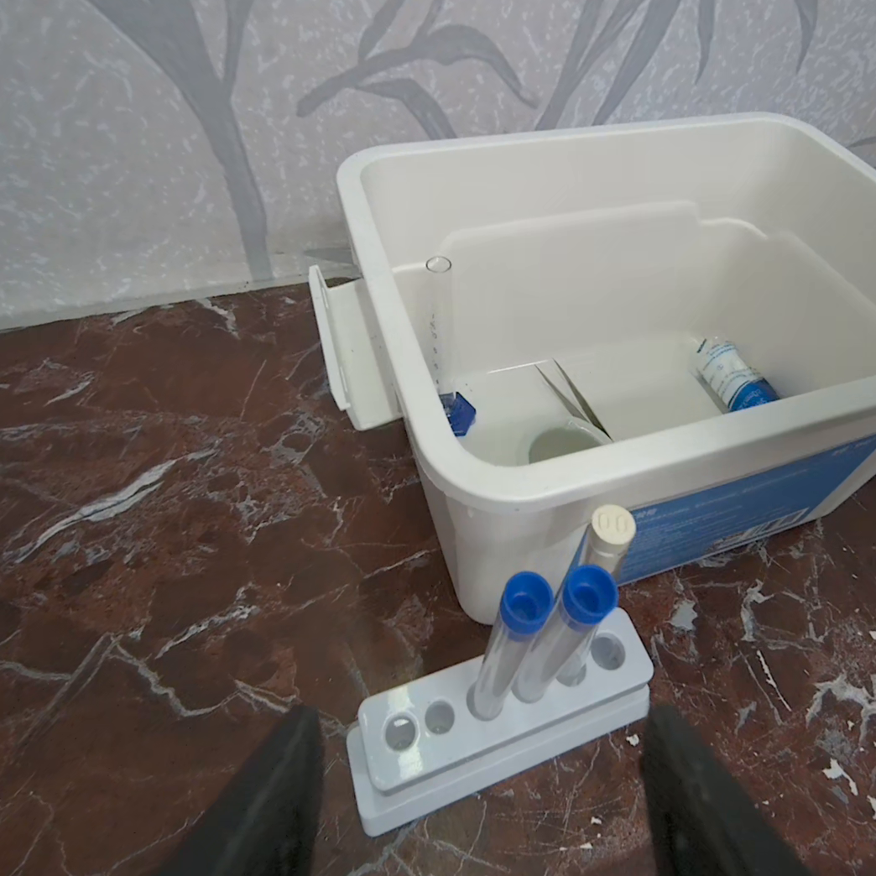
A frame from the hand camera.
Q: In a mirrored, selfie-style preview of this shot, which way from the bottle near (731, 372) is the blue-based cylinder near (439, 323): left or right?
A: Right.
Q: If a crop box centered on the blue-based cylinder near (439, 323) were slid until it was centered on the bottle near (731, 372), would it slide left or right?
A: Right.
